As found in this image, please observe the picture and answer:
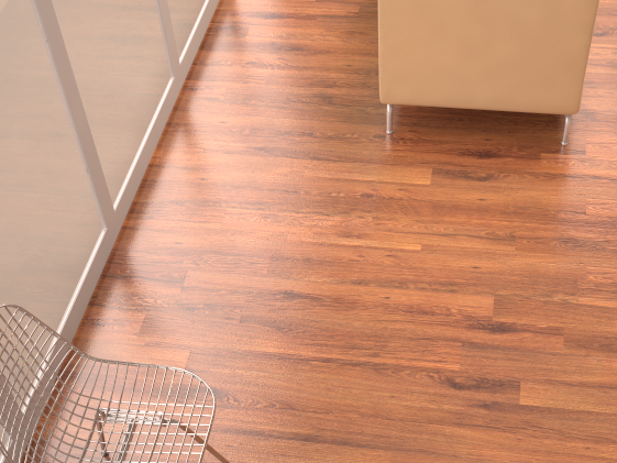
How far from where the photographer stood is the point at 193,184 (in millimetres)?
4286

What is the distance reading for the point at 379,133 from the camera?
4455 mm

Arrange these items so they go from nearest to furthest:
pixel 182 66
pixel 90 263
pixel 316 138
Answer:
pixel 90 263, pixel 316 138, pixel 182 66

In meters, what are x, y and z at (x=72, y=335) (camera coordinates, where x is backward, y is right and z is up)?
(-3.65, -0.88, -0.39)

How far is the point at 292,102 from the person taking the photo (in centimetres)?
466

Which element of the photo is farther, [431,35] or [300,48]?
[300,48]

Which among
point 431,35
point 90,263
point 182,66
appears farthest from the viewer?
point 182,66

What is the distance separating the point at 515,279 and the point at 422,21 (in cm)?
112

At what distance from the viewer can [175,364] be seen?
3564 millimetres

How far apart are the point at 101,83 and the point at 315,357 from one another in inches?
52.6

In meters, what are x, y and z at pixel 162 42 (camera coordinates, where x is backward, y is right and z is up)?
(-4.48, -0.65, 0.84)

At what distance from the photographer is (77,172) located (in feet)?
12.0

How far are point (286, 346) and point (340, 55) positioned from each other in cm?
187

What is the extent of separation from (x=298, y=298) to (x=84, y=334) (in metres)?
0.82

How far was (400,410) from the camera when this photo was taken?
3.34 metres

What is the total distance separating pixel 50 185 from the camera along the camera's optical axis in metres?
3.42

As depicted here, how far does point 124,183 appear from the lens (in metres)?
4.12

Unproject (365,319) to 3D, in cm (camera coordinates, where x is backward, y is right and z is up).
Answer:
(-366, 22, -33)

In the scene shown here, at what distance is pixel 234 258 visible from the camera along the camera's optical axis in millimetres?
3938

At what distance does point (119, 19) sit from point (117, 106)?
1.10 feet

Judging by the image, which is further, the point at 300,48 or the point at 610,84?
the point at 300,48

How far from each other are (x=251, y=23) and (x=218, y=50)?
0.90ft

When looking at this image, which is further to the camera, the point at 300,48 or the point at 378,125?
the point at 300,48
